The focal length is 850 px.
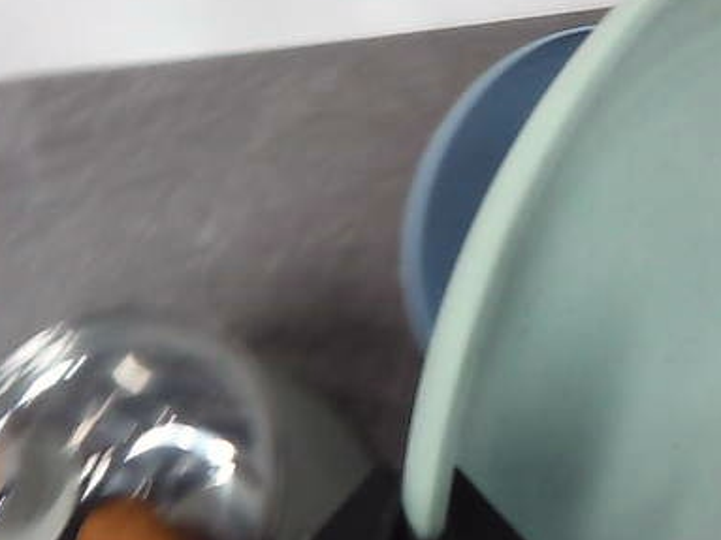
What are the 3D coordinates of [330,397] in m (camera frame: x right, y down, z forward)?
(-0.020, 0.084, 0.555)

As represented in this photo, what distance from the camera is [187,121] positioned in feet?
2.586

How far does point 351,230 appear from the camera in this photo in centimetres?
62.5

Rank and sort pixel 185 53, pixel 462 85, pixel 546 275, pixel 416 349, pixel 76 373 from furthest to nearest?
1. pixel 185 53
2. pixel 462 85
3. pixel 416 349
4. pixel 76 373
5. pixel 546 275

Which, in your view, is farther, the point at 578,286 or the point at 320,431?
the point at 320,431

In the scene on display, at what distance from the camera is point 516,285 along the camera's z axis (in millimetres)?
129

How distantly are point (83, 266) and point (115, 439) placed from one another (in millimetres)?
317

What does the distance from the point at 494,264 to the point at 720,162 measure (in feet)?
0.241

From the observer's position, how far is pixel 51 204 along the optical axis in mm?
813

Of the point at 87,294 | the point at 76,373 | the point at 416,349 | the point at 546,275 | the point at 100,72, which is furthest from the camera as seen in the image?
the point at 100,72

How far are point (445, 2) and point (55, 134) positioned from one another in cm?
42.7

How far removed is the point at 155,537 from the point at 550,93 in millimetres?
394

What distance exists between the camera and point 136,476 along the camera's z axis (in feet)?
1.554

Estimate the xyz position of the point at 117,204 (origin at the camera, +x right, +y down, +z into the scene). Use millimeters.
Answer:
(-214, -58, 770)

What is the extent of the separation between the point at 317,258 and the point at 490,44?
21.6 centimetres

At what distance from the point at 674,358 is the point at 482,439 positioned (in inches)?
1.94

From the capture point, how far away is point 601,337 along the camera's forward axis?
0.474 ft

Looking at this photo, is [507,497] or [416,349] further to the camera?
[416,349]

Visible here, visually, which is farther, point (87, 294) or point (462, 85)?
point (87, 294)

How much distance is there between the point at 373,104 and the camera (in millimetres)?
687

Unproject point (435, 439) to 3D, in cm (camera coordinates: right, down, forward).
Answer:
(0.9, 2.0, 10.0)

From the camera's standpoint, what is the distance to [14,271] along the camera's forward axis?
784 millimetres

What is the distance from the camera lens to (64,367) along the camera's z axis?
457mm
